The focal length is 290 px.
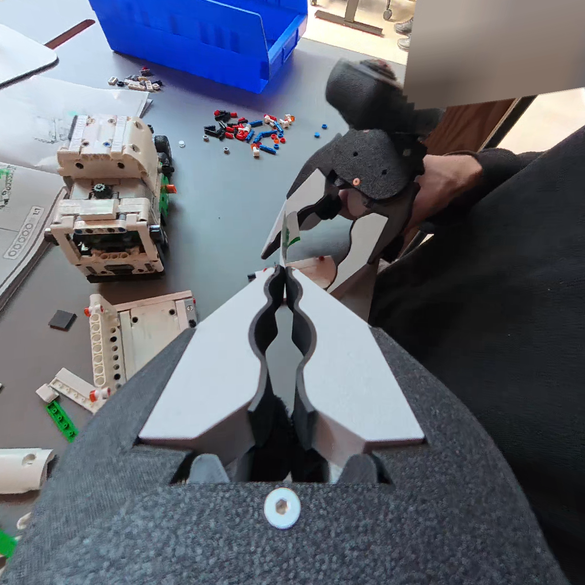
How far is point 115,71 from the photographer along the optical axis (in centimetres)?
47.5

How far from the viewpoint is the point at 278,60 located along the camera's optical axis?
1.550 feet

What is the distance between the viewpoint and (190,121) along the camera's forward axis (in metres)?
0.43

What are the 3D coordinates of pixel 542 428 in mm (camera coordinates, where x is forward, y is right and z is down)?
(169, 143, 78)

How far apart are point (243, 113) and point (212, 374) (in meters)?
0.49

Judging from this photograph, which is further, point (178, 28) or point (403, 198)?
point (178, 28)

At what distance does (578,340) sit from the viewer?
0.17 metres

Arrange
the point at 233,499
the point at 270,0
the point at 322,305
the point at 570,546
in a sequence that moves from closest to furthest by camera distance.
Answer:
the point at 233,499
the point at 322,305
the point at 570,546
the point at 270,0

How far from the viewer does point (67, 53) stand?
1.584 feet

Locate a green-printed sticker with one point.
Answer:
(289, 232)

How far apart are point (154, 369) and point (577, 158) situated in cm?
29.7

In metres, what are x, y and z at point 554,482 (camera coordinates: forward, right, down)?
(0.162, 0.145, 0.106)

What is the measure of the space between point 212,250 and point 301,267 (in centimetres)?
10.0

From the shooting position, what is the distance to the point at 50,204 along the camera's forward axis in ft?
1.02

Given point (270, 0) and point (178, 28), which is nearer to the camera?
point (178, 28)

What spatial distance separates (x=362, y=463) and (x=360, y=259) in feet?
0.70

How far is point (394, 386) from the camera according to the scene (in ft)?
0.25

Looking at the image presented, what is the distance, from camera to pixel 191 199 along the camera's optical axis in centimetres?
36.1
